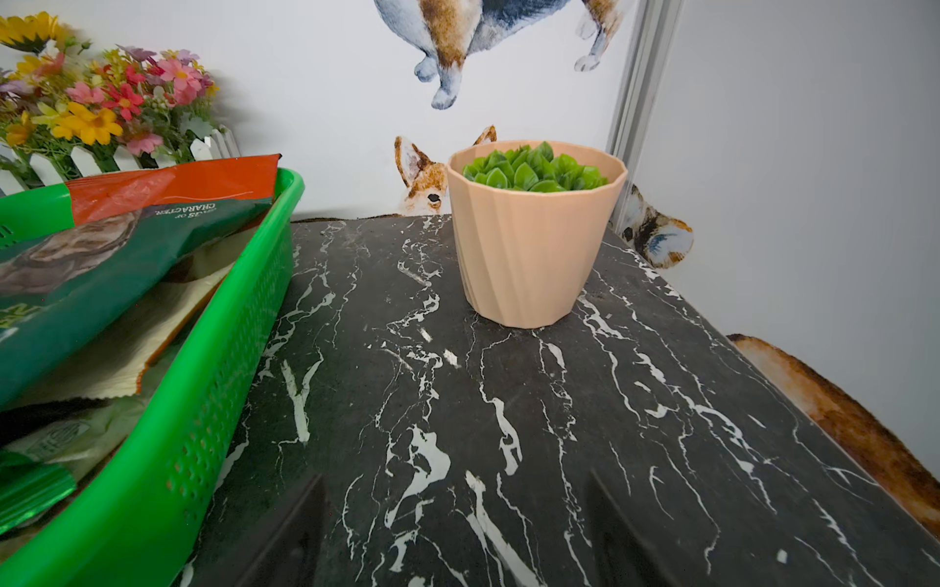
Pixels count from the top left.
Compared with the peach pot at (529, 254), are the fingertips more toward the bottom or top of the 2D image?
The fingertips are closer to the bottom edge than the peach pot at (529, 254).
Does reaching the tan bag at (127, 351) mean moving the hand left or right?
In the photo, the tan bag at (127, 351) is found to the left of the gripper.
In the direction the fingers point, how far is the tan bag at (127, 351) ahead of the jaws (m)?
The approach depth from the fingertips to the tan bag at (127, 351) is about 0.068 m.
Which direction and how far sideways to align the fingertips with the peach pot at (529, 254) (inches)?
The lateral move that lines the hand up with the peach pot at (529, 254) is 2.0 in to the right.
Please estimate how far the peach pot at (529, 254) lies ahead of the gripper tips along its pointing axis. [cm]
Looking down the gripper's axis, the fingertips are behind the peach pot at (529, 254) by 16.3 cm.
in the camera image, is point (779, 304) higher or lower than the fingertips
In the camera image, point (779, 304) appears higher than the fingertips.
